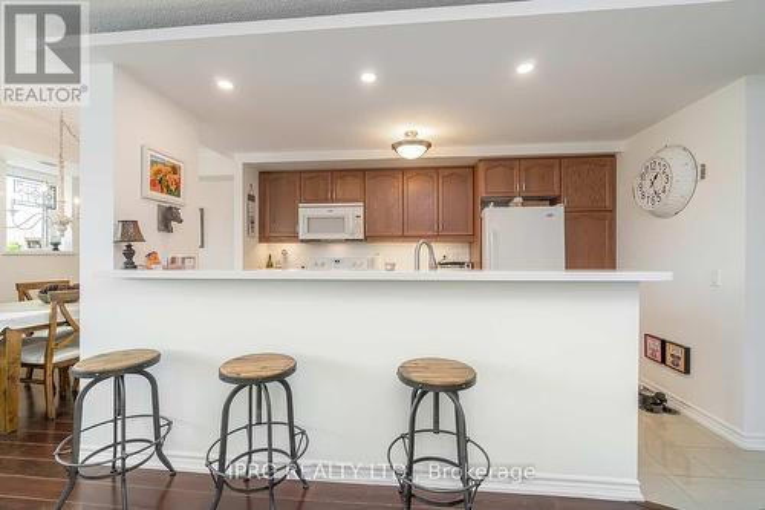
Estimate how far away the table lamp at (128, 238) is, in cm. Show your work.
Edges: (130, 219), (130, 269)
True size ≈ 27.6 cm
Apparent size = 269 − 219 = 50 px
Focal length ≈ 380 px
Distance from the camera = focal length × true size / apparent size = 380 × 27.6 / 50 = 209.8 cm
